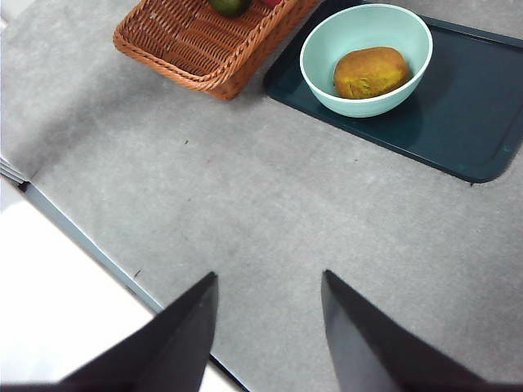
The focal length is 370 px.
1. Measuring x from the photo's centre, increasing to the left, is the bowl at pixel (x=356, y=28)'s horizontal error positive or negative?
Negative
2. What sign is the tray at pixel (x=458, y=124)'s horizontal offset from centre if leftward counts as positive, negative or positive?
Negative
